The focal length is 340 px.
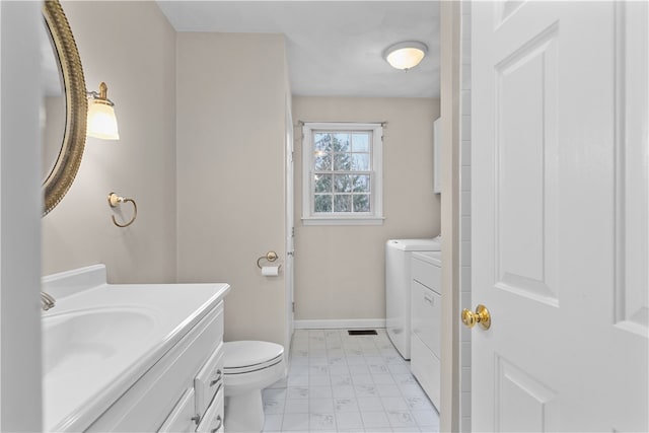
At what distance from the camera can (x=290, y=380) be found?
7.91 feet

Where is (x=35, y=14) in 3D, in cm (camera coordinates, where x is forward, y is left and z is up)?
(25, 21, 15)

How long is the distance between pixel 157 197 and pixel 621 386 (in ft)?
6.82

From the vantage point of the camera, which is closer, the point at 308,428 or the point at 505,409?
the point at 505,409

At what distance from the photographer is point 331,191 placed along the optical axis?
3.59m

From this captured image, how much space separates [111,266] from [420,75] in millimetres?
2701

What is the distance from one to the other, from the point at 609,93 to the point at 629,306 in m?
0.33

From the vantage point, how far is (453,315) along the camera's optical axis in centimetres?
122

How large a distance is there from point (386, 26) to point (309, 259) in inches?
84.9

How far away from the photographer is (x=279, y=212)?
231cm

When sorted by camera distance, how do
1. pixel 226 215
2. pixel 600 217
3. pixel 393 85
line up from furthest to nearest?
pixel 393 85 > pixel 226 215 > pixel 600 217

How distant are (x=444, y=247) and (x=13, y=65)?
129 centimetres

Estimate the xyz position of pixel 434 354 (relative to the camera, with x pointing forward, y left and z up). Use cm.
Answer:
(206, -66, -83)

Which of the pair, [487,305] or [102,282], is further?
[102,282]

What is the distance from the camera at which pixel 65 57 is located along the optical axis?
117 cm

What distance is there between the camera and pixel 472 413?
0.99m

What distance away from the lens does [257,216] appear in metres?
2.31

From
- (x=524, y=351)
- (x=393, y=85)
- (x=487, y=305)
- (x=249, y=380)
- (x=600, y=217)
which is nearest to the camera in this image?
(x=600, y=217)

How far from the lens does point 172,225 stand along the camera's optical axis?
222 centimetres

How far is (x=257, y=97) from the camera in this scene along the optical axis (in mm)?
2283

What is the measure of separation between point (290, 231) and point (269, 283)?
692 millimetres

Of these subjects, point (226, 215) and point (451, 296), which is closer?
point (451, 296)

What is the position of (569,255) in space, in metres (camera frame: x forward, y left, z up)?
(0.62, -0.45, -0.07)
